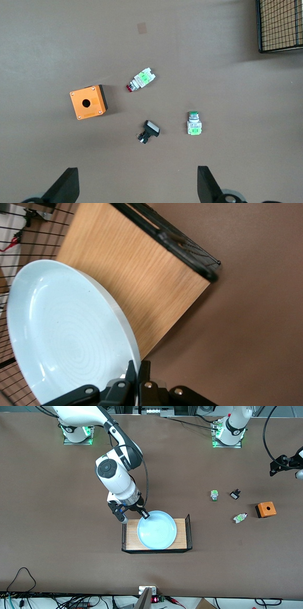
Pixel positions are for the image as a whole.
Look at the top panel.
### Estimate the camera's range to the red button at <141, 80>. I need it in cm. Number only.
55.2

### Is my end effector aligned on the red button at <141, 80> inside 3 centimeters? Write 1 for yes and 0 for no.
0

